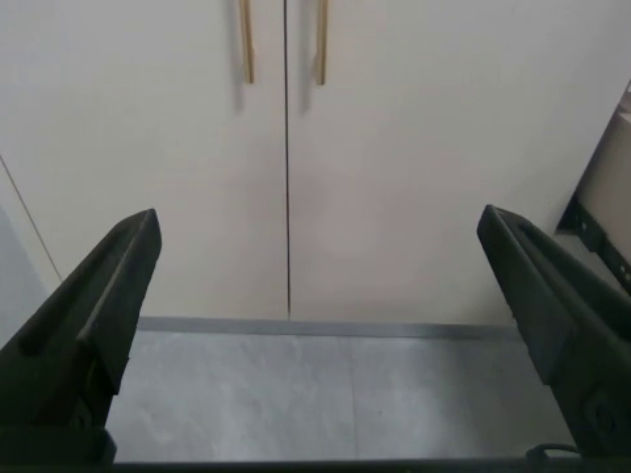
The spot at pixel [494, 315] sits 0.82 metres from the camera.
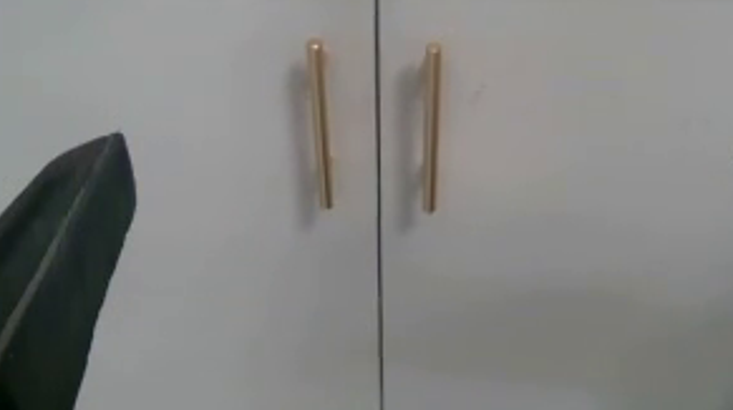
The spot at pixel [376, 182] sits 0.68 metres from the camera.
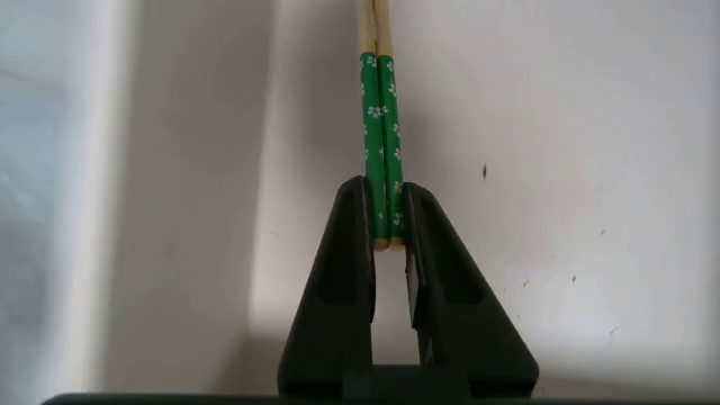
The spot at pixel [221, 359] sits 0.23 metres from the camera.
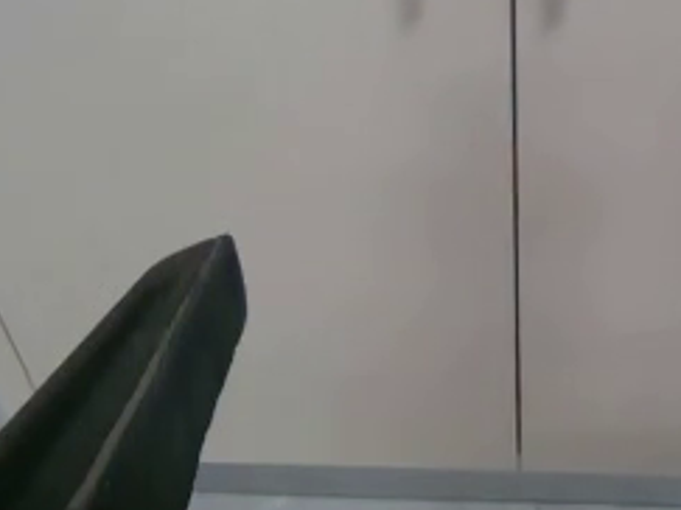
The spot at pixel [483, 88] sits 0.58 metres from the camera.
